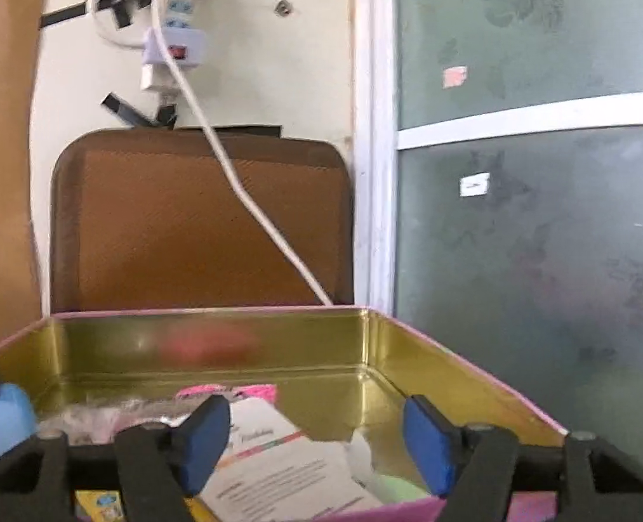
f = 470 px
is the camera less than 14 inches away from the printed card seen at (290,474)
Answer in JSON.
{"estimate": true}
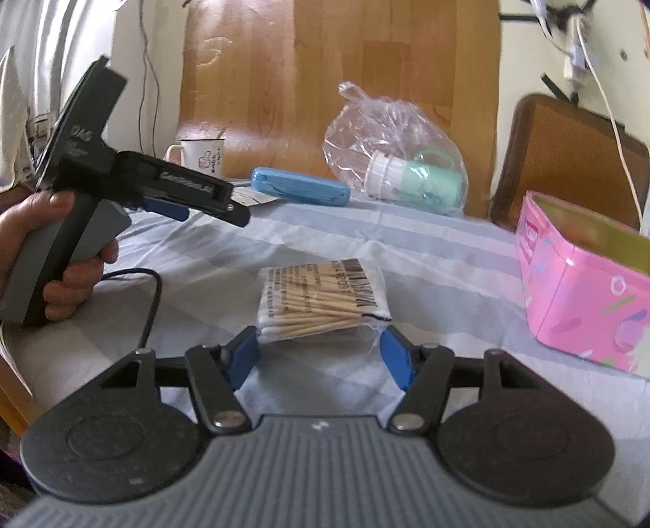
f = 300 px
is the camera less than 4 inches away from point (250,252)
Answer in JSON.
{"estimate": false}
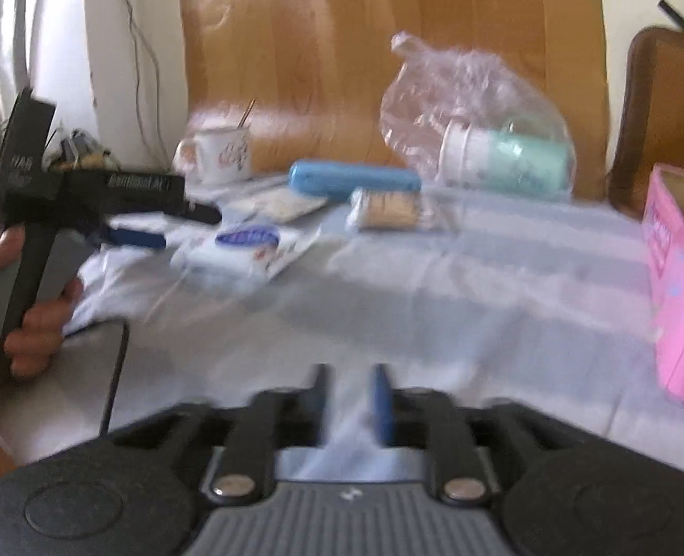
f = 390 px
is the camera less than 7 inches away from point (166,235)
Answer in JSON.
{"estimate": false}
